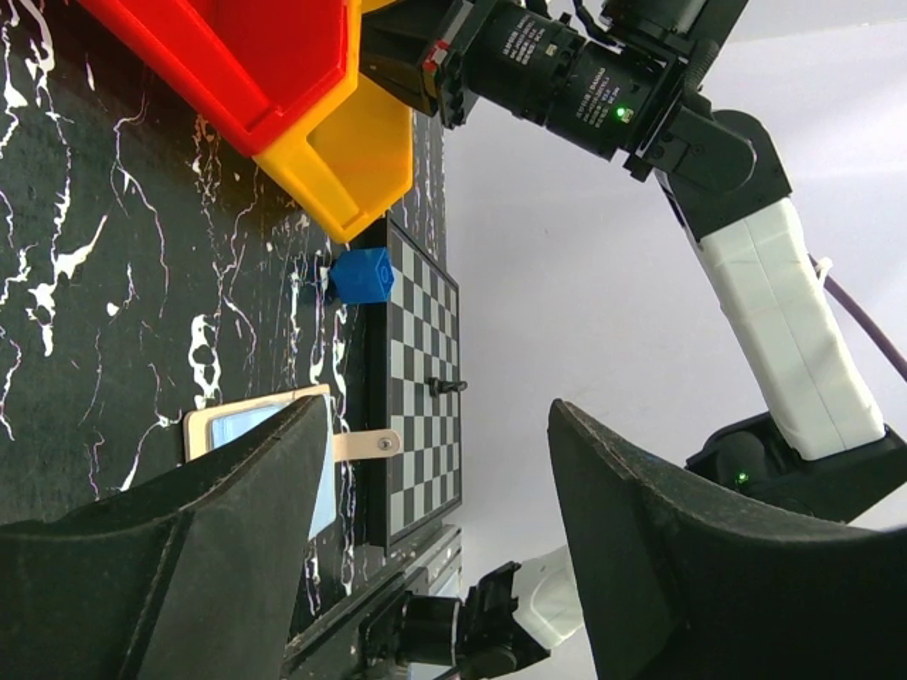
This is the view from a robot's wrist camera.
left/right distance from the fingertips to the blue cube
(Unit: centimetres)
left by 6.3 cm
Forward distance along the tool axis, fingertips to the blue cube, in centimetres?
about 24.0 cm
